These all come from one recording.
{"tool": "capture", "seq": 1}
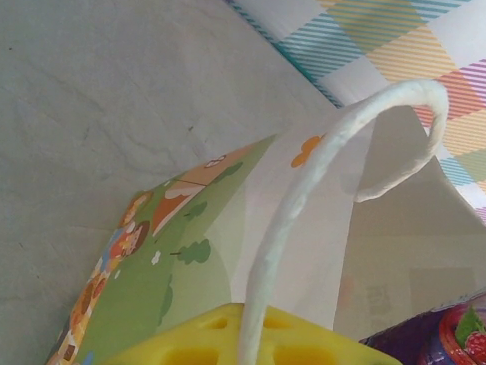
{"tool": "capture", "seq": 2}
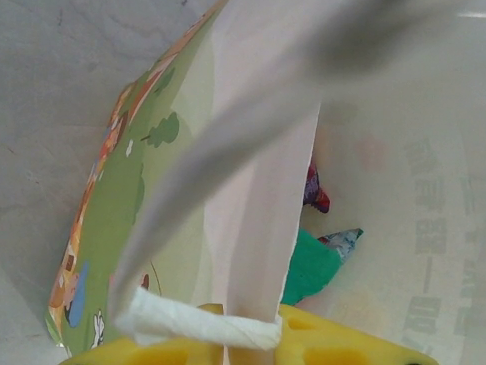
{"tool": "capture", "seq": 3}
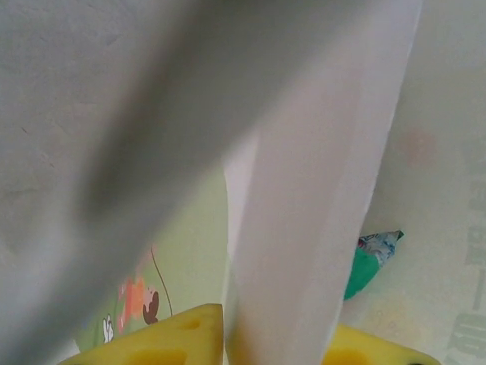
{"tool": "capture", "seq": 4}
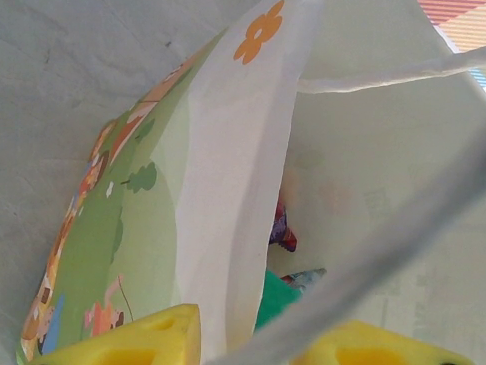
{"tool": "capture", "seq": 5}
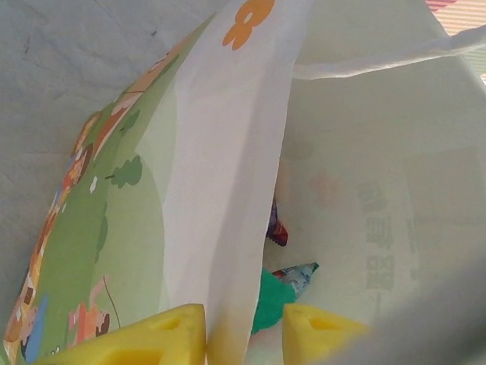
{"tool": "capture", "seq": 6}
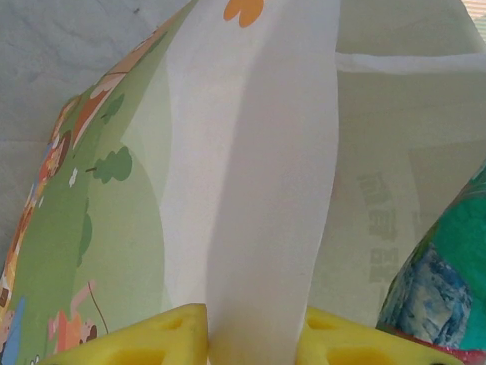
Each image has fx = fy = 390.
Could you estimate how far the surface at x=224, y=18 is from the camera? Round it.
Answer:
4 inches.
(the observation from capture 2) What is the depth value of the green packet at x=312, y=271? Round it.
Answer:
10 inches.
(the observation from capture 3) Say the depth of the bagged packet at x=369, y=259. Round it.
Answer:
9 inches.
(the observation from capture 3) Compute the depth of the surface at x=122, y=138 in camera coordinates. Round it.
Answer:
11 inches.
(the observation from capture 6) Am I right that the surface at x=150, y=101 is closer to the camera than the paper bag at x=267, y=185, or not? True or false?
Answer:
False.
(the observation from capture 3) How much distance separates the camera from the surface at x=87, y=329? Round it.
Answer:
10 inches.
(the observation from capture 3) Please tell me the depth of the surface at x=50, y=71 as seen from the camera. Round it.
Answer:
10 inches.
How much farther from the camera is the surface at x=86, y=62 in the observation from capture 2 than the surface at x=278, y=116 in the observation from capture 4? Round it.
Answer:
8 inches.
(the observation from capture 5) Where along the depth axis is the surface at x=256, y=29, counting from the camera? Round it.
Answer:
4 inches.
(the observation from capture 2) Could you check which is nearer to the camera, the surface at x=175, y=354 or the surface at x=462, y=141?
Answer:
The surface at x=175, y=354.
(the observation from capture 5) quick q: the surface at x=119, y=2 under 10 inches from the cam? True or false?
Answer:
False.
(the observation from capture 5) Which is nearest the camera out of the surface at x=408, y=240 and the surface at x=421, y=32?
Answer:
The surface at x=421, y=32.
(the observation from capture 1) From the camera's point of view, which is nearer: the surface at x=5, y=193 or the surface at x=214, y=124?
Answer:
The surface at x=5, y=193.
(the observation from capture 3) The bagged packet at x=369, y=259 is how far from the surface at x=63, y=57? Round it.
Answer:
9 inches.
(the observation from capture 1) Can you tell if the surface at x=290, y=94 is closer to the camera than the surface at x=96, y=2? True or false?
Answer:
False.
